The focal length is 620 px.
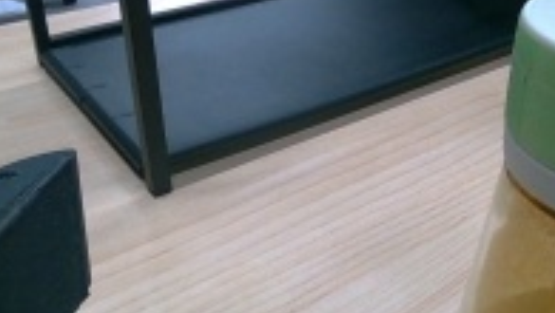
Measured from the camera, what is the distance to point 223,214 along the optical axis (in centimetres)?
31.7

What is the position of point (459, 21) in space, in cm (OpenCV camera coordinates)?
(16.2, -12.0, 53.7)

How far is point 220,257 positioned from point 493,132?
19.9cm

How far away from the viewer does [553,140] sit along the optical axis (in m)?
0.132

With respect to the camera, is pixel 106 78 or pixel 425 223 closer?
pixel 425 223

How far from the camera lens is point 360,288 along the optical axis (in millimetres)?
267

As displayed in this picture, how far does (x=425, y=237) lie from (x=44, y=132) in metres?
0.247

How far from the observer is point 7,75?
1.560ft

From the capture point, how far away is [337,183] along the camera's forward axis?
0.340 m

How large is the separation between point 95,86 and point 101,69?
0.030 meters

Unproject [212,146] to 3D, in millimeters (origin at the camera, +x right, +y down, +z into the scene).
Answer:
(-38, -6, 364)

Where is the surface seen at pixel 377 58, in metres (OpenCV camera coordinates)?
(0.077, -0.075, 0.469)

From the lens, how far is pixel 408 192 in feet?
1.083

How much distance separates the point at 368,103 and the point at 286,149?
8.1cm

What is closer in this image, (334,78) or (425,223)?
(425,223)

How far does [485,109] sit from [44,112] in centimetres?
29.8

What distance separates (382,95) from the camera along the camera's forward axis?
1.397ft

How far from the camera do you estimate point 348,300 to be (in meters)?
0.261

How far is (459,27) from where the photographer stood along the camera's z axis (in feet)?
1.730
